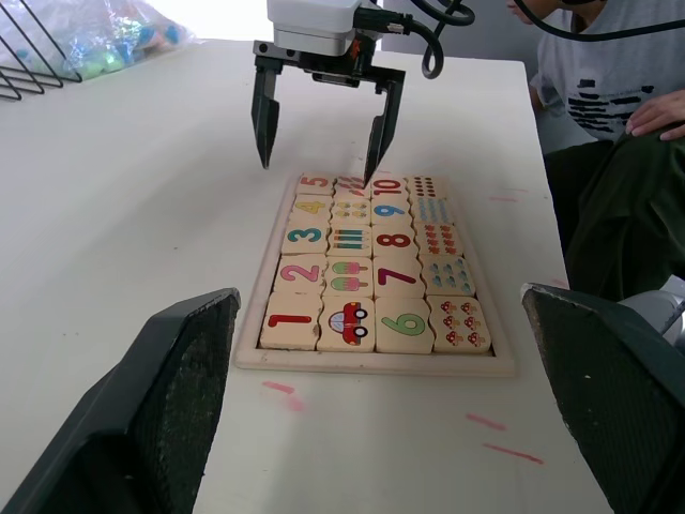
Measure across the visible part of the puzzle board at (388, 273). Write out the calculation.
Physical span ≈ 13.2 cm
Opposite edges: (260, 269), (484, 277)
Apparent span = √((484 − 260)² + (277 − 269)²) = 224 px
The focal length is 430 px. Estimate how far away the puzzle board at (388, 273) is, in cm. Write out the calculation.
Distance = focal length × physical span ÷ apparent span = 430 × 13.2 ÷ 224 = 25.3 cm
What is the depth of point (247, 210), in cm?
31.0
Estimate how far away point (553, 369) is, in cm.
8.9
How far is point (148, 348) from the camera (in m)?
0.067
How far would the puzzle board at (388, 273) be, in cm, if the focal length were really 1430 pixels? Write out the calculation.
Distance = focal length × physical span ÷ apparent span = 1430 × 13.2 ÷ 224 = 84.3 cm
